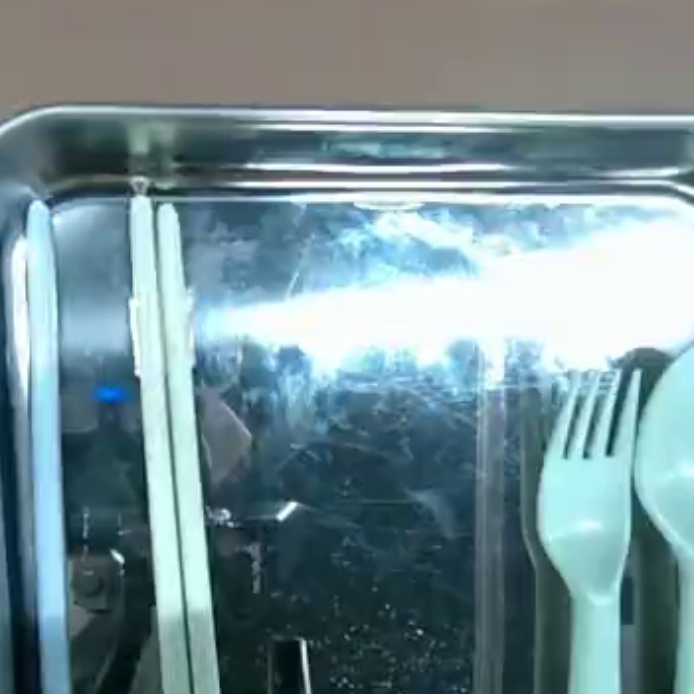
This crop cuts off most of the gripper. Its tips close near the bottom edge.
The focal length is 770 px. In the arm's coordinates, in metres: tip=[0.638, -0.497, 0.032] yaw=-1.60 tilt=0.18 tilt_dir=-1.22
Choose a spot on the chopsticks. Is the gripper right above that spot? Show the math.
Chopsticks: pixel (174, 459)
Going straight down, the gripper lands at: (206, 648)
Error right in the image ≈ -0.005 m
Error up in the image ≈ 0.043 m
Image right, in the arm's axes = (cos(yaw), sin(yaw)) = (cos(-1.60), sin(-1.60)) = (-0.029, -1.000)
Image up, in the arm's axes = (-sin(yaw), cos(yaw)) = (1.000, -0.029)
Move = error right × image right + error up × image up = -0.005 × (-0.029, -1.000) + 0.043 × (1.000, -0.029) = (0.043, 0.004) m
Goal = tip + move = (0.638, -0.497) + (0.043, 0.004) = (0.681, -0.493) m
Distance to move = √(0.043² + 0.004²) = 0.043 m
Lined up (within 0.02 m)? 0.043 ≥ 0.02, so no
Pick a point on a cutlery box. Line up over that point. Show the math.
Cutlery box: pixel (388, 153)
Going straight down, the gripper lands at: (206, 648)
Error right in the image ≈ 0.045 m
Error up in the image ≈ 0.113 m
Image right, in the arm's axes = (cos(yaw), sin(yaw)) = (cos(-1.60), sin(-1.60)) = (-0.029, -1.000)
Image up, in the arm's axes = (-sin(yaw), cos(yaw)) = (1.000, -0.029)
Move = error right × image right + error up × image up = 0.045 × (-0.029, -1.000) + 0.113 × (1.000, -0.029) = (0.112, -0.048) m
Goal = tip + move = (0.638, -0.497) + (0.112, -0.048) = (0.750, -0.545) m
Distance to move = √(0.112² + (-0.048)²) = 0.122 m
Lined up before moving (within 0.02 m)? 0.122 ≥ 0.02, so no
